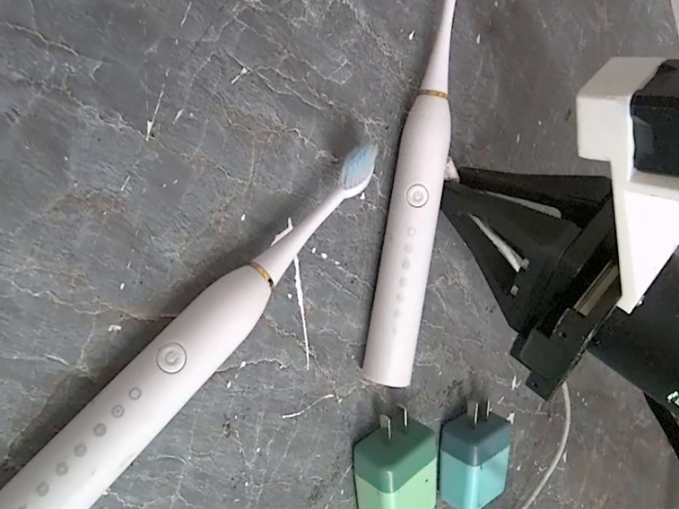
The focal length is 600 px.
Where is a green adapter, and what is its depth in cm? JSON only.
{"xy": [399, 452], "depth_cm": 30.5}
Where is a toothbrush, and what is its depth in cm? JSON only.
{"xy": [422, 153], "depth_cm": 29.3}
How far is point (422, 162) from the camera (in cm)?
29.3
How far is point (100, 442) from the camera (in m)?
0.197
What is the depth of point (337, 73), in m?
0.272
